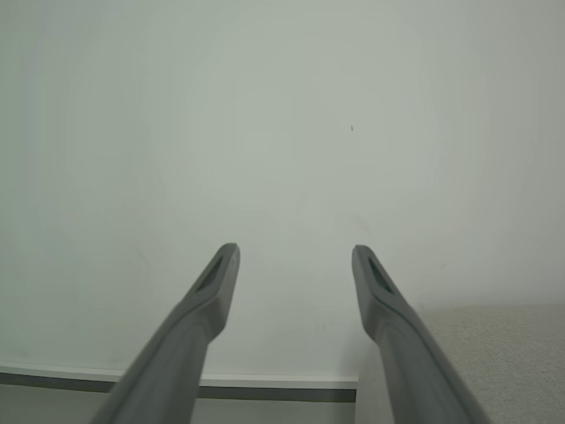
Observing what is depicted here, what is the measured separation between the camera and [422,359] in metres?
0.062

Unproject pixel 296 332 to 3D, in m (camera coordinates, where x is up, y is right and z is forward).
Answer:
(-0.257, 0.030, 0.596)

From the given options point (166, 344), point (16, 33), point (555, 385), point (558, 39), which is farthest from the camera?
point (16, 33)

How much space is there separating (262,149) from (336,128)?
128 millimetres

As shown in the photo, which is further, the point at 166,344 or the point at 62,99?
the point at 62,99

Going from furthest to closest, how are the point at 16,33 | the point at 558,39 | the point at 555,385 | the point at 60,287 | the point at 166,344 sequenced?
1. the point at 60,287
2. the point at 16,33
3. the point at 558,39
4. the point at 555,385
5. the point at 166,344

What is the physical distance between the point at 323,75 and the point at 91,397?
88.0 cm

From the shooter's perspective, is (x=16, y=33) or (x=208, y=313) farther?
(x=16, y=33)

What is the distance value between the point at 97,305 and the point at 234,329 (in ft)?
0.994

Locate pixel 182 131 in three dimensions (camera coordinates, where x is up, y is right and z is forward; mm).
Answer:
(136, -170, 513)

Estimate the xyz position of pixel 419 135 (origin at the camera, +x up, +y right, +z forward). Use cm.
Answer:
(12.6, 22.4, 46.8)

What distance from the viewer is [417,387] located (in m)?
0.057

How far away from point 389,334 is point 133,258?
61.6 cm

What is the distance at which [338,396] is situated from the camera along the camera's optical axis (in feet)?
2.036

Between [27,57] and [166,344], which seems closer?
[166,344]

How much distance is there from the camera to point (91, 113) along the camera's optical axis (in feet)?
1.718

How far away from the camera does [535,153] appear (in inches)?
17.72

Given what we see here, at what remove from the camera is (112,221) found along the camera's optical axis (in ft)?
1.880

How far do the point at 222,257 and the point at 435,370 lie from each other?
0.232ft

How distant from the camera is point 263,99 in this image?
48.5 cm

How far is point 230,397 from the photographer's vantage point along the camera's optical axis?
25.81 inches

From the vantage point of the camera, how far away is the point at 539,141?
444mm

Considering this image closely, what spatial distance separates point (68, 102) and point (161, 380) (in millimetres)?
617
